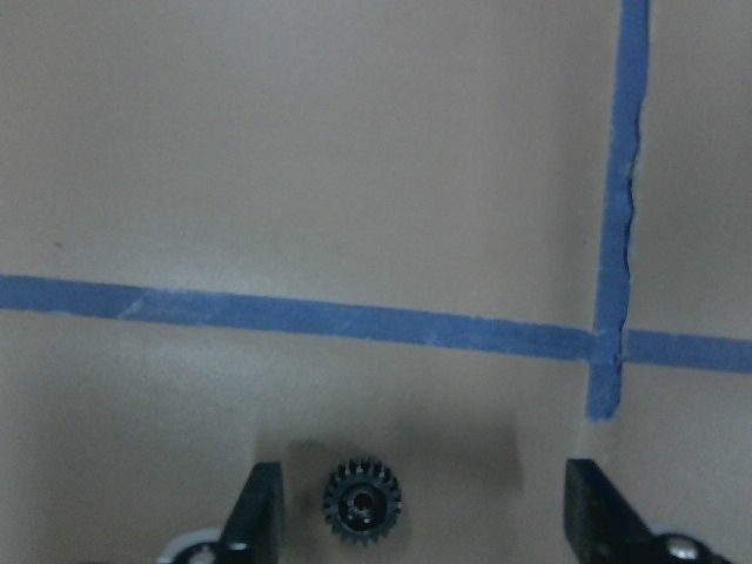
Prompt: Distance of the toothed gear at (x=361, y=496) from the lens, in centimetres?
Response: From where the picture was taken, the toothed gear at (x=361, y=496) is about 15.5 cm away.

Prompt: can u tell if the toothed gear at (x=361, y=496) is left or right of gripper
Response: Horizontally, the toothed gear at (x=361, y=496) is offset from the gripper to the left.

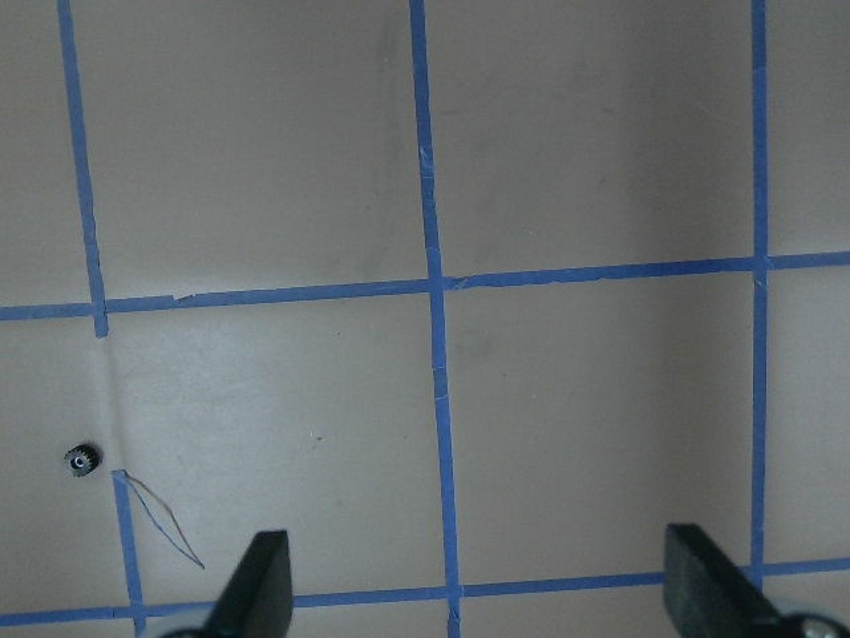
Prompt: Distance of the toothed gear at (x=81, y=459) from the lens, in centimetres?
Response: From where the picture was taken, the toothed gear at (x=81, y=459) is about 45.5 cm away.

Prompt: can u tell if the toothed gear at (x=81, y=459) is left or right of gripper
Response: Horizontally, the toothed gear at (x=81, y=459) is offset from the gripper to the left.

